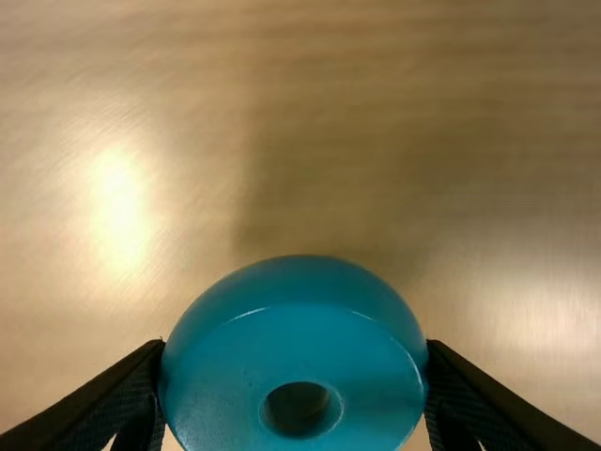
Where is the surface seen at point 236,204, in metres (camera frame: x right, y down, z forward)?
(-0.019, -0.008, 0.121)

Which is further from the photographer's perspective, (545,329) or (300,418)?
(545,329)

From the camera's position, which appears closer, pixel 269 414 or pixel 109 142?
pixel 269 414

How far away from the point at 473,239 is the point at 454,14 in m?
0.073

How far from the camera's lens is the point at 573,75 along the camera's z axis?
4.28 inches

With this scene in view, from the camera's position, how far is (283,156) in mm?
115

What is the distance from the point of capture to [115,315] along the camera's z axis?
0.451 ft

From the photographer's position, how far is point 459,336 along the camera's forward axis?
0.148 metres

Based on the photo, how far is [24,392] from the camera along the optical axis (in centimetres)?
15.2

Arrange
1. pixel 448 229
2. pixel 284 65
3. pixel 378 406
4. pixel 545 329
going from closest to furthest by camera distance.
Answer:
pixel 378 406 → pixel 284 65 → pixel 448 229 → pixel 545 329

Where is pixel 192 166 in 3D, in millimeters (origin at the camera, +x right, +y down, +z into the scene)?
(-32, -19, 116)

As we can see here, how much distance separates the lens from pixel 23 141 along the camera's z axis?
0.110 metres

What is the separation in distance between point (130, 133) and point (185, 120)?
0.058ft

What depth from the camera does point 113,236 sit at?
12.4 cm

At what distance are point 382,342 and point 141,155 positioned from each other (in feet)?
0.294

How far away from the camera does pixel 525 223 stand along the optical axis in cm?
12.8

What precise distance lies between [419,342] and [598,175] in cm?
9.8

